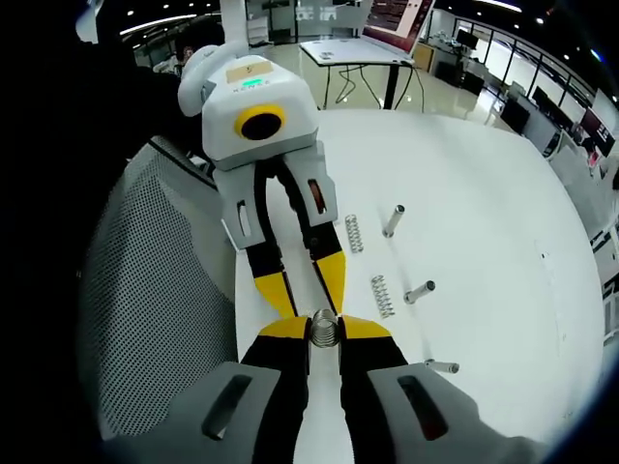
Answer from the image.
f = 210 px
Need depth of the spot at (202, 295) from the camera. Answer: roughly 219 millimetres
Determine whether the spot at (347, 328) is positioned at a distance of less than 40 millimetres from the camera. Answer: no
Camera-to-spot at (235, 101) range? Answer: roughly 74 millimetres
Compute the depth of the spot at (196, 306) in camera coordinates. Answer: roughly 205 millimetres
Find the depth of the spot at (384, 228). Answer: roughly 281 millimetres
